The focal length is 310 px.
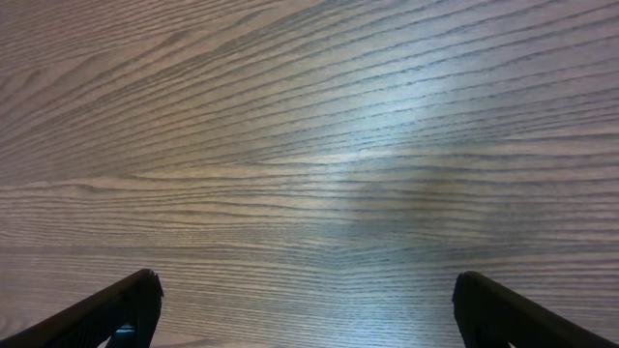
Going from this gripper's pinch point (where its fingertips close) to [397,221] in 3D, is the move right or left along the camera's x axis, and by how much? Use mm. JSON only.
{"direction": "right", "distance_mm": 68}

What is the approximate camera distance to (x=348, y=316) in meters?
0.253

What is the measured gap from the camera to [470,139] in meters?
0.213

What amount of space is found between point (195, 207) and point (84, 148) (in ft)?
0.475

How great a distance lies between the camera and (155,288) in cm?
9.3

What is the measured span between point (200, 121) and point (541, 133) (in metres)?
0.257

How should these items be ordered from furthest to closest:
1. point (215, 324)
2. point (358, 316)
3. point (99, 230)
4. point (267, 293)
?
point (99, 230) → point (215, 324) → point (267, 293) → point (358, 316)

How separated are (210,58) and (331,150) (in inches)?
5.18

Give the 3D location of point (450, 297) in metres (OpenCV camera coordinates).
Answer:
(0.105, 0.091, 0.227)

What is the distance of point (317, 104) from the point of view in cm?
24.3

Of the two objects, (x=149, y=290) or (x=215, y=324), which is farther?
(x=215, y=324)

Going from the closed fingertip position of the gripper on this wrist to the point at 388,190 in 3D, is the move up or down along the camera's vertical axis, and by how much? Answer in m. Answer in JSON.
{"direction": "up", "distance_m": 0.021}

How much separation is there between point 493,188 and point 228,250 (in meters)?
0.217

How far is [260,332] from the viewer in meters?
0.279

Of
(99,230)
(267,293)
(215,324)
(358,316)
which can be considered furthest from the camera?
(99,230)

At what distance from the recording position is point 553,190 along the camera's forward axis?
0.660 feet

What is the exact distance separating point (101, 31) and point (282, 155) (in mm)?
222

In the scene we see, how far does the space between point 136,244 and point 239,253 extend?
117 millimetres

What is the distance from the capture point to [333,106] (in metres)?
0.240

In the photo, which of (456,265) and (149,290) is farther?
(456,265)

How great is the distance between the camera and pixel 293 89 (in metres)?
0.248

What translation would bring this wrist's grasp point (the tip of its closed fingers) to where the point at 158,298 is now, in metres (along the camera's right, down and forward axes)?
(-0.045, 0.003, 0.000)

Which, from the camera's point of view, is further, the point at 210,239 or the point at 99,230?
the point at 99,230

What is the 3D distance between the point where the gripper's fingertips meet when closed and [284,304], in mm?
192

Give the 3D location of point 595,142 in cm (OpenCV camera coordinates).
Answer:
(17.9, -1.9, 19.2)

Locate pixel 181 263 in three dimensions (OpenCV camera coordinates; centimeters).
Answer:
(-11.9, 8.7, 29.8)

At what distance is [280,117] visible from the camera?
25.4 cm
